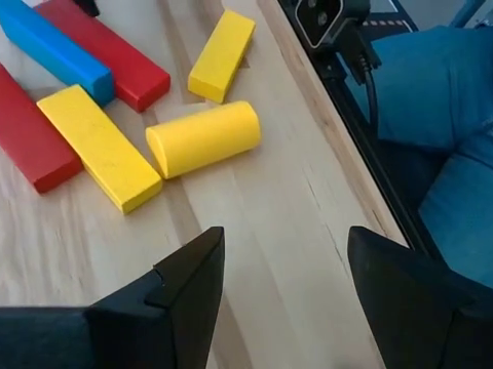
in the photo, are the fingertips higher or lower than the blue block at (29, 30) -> Lower.
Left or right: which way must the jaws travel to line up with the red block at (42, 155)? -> left
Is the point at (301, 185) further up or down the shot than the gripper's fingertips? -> Up.
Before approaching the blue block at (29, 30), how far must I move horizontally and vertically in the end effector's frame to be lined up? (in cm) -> 13.7 to the left, then 7.6 up
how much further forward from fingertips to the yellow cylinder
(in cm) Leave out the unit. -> 8.4
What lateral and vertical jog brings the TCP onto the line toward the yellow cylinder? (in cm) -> 3.4 to the left, then 2.1 up
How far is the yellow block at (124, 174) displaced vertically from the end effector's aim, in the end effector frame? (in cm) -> 0.3 up
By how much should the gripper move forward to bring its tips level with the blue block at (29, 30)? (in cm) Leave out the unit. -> 10.6
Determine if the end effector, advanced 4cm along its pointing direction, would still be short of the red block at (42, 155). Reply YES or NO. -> YES.
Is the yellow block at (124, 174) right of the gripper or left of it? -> left
